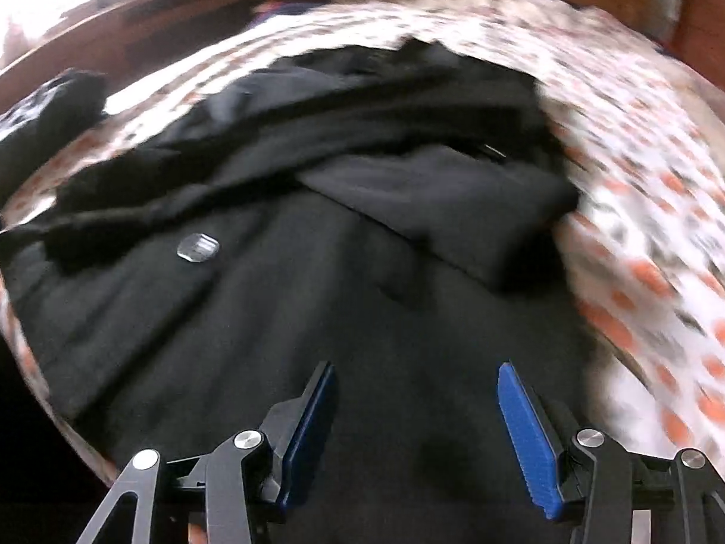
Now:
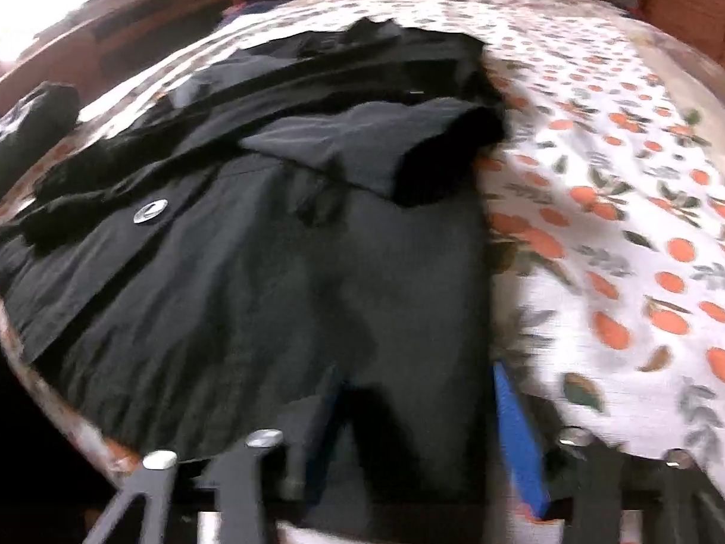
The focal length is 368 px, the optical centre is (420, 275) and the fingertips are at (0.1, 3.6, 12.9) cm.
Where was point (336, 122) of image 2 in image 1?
[413, 174]
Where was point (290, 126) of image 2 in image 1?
[360, 170]
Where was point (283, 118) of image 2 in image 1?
[347, 157]
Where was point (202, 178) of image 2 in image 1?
[255, 215]
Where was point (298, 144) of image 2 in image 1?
[379, 201]
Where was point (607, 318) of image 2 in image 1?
[672, 414]
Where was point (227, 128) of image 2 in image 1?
[284, 159]
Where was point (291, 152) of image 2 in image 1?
[371, 208]
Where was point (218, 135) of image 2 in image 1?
[275, 166]
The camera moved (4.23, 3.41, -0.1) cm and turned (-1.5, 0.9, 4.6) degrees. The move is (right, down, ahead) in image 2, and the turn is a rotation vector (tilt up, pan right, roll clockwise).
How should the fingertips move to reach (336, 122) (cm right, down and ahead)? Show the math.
Match in image 1: (413, 174)
Lens distortion: too large to triangulate
Estimated depth ~ 23.0 cm
Right of the camera ~ -5.7 cm
Down from the camera ~ -10.5 cm
Offset = (right, down, depth) - fingertips = (-5.7, -10.5, 23.0) - (0.1, 3.6, 12.9) = (-5.8, -14.1, 10.1) cm
Between the fingers? no
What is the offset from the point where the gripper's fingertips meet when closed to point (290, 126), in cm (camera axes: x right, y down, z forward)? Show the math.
Match in image 1: (360, 170)
Lens distortion: too large to triangulate
Estimated depth ~ 24.0 cm
Right of the camera ~ -9.5 cm
Down from the camera ~ -10.9 cm
Offset = (right, down, depth) - fingertips = (-9.5, -10.9, 24.0) - (0.1, 3.6, 12.9) = (-9.6, -14.5, 11.1) cm
Between the fingers? no
